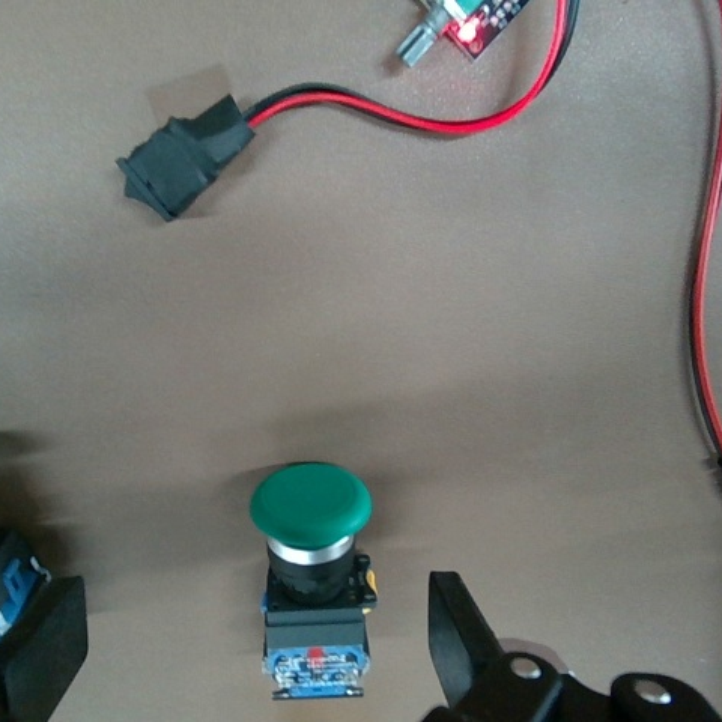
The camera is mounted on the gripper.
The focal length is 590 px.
Compared with the jaws, the green button seen at (310, 504) is off to the right.
The vertical component of the green button seen at (310, 504)'s offset from the gripper axis, in the wrist image, is 1.8 cm up.
Measured along the approach axis, the fingertips are short of the green button seen at (310, 504) by 2.0 cm.
